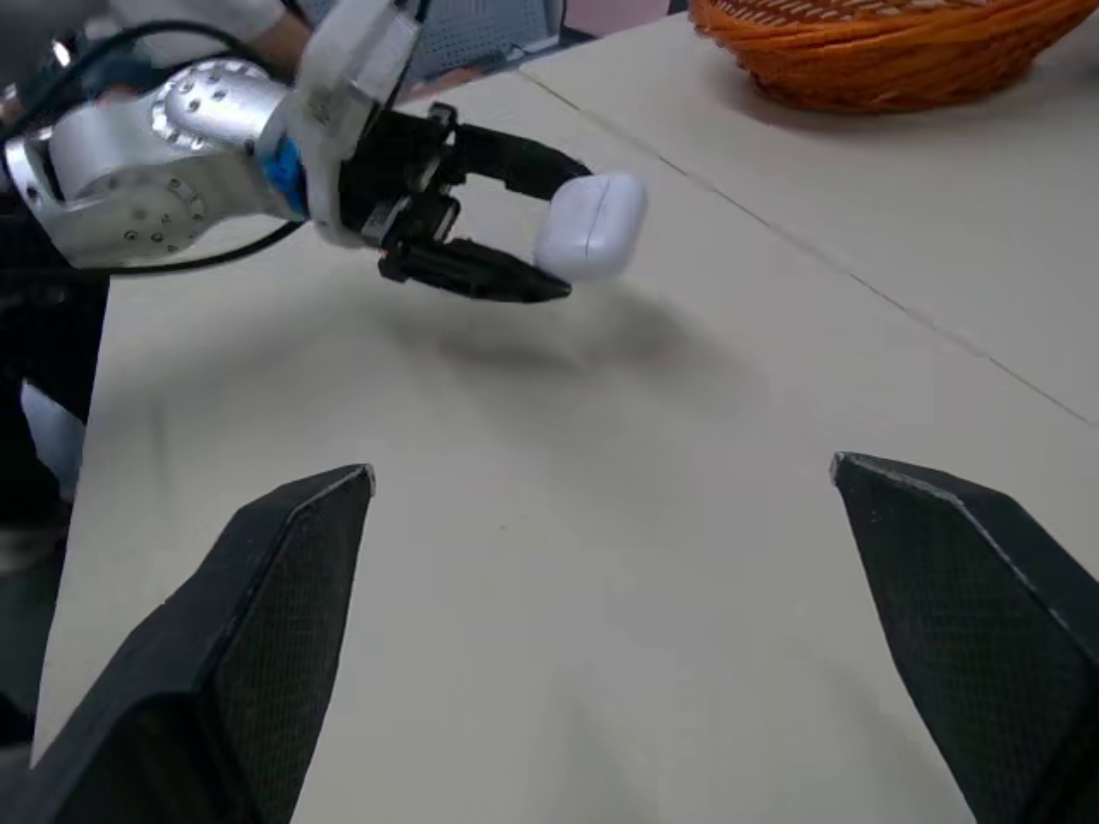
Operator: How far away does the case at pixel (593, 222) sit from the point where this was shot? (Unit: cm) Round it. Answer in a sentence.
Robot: Measured from the camera, the case at pixel (593, 222) is 30 centimetres away.
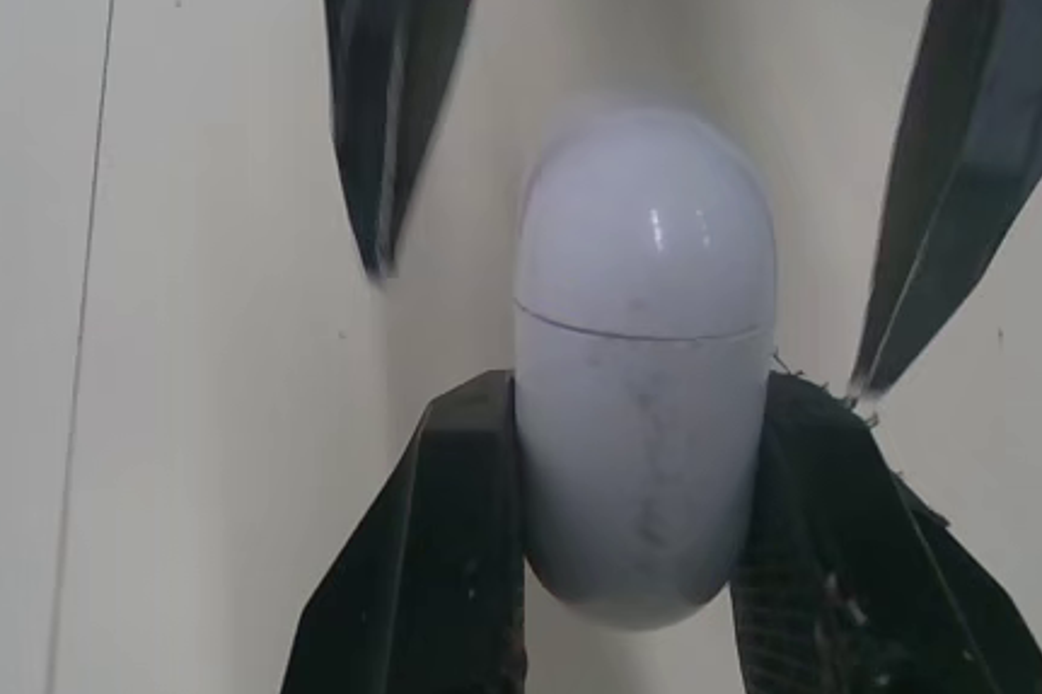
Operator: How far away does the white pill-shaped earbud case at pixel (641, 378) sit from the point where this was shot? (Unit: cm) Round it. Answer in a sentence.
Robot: Measured from the camera, the white pill-shaped earbud case at pixel (641, 378) is 7 centimetres away.
